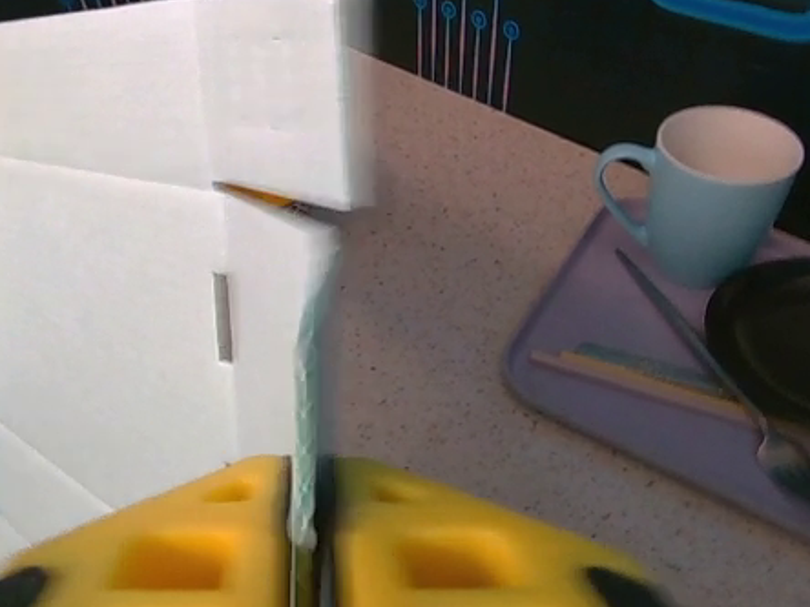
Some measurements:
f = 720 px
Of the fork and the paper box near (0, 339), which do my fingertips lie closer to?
The paper box.
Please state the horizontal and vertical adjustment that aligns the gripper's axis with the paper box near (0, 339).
104 mm left and 69 mm down.
